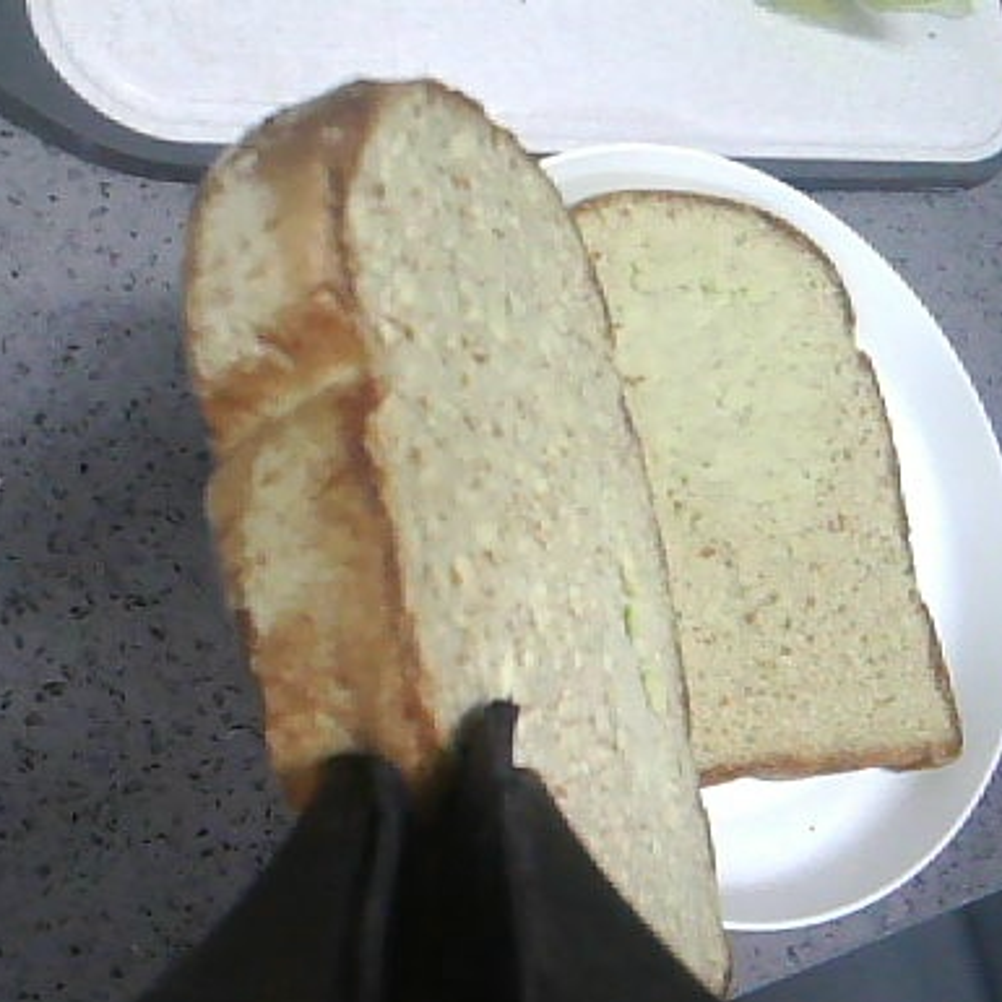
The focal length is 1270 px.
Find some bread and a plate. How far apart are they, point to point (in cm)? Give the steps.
Bread: pixel (815, 670), depth ≈ 28.9 cm
Plate: pixel (810, 852), depth ≈ 29.3 cm
Offset in the image plane ≈ 4.2 cm
Depth offset = 29.3 - 28.9 = 0.4 cm
Total distance = √(offset in the image plane² + depth offset²) = √(4.2² + 0.4²) = 4.2 cm
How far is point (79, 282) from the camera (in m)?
0.259
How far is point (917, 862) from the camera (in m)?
0.292
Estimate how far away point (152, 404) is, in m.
0.260
